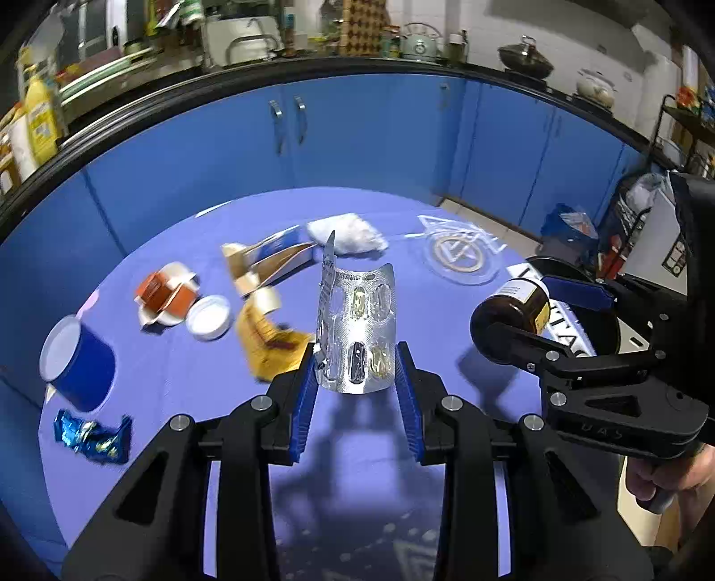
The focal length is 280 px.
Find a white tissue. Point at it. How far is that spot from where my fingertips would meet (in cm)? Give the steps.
Where the fingertips would meet: pixel (356, 359), depth ≈ 13.1 cm
White tissue: pixel (346, 233), depth ≈ 26.0 cm
Forward = object depth - fingertip depth = 26.0 - 13.1 = 12.9 cm
Right of the fingertips ≈ -0.9 cm
Down from the fingertips ≈ -8.7 cm
Straight-line distance = sqrt(forward^2 + right^2 + down^2) = sqrt(12.9^2 + (-0.9)^2 + (-8.7)^2) = 15.6 cm
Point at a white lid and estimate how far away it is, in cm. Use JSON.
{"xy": [209, 315], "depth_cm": 21.2}
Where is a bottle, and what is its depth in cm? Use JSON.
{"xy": [510, 313], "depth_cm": 13.4}
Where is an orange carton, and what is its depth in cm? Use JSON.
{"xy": [163, 297], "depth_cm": 20.9}
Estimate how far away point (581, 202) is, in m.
0.96
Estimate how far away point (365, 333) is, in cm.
12.4
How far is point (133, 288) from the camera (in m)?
0.24
